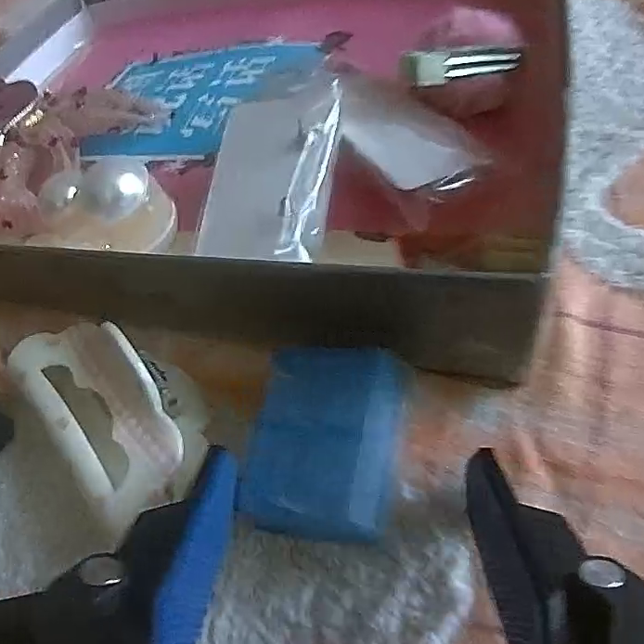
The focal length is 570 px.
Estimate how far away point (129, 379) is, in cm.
12.8
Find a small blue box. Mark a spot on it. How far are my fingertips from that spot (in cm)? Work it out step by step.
Where the fingertips would meet: pixel (355, 477), depth ≈ 12.9 cm
Small blue box: pixel (327, 433), depth ≈ 11.9 cm
Forward = object depth − fingertip depth = 11.9 − 12.9 = -1.0 cm
Right of the fingertips ≈ -0.6 cm
Down from the fingertips ≈ -1.3 cm
Distance = √(forward² + right² + down²) = √((-1.0)² + (-0.6)² + (-1.3)²) = 1.7 cm
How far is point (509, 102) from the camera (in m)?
0.18
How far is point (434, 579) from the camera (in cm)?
11.8
